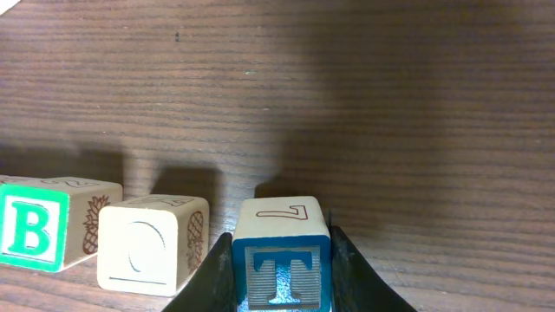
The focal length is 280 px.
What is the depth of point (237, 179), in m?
0.123
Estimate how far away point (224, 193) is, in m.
0.124
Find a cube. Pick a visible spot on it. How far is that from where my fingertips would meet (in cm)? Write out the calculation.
Where the fingertips would meet: pixel (274, 258), depth ≈ 9.5 cm
Cube: pixel (282, 243), depth ≈ 8.1 cm
Ahead = object depth − fingertip depth = 8.1 − 9.5 = -1.4 cm
Right of the fingertips ≈ 0.2 cm
Down from the fingertips ≈ -0.9 cm
Distance = √(ahead² + right² + down²) = √((-1.4)² + 0.2² + (-0.9)²) = 1.7 cm
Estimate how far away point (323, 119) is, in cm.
11.8
